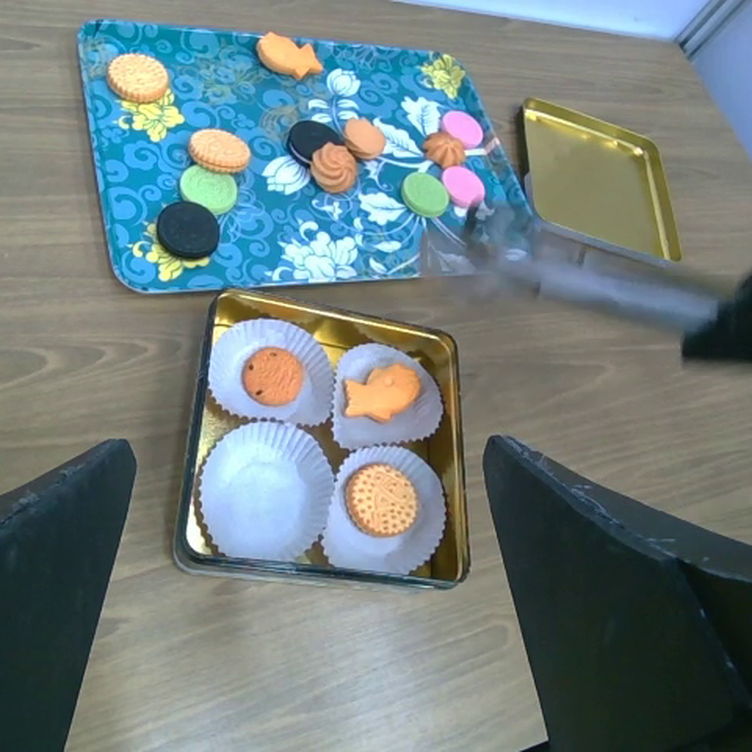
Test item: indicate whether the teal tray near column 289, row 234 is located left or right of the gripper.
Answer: left
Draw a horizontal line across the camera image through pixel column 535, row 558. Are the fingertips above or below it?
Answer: above
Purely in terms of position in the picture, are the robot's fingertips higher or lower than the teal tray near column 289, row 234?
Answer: lower
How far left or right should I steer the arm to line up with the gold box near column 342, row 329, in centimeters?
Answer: 2.3 to the right
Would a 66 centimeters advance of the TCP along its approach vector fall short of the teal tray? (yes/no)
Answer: no
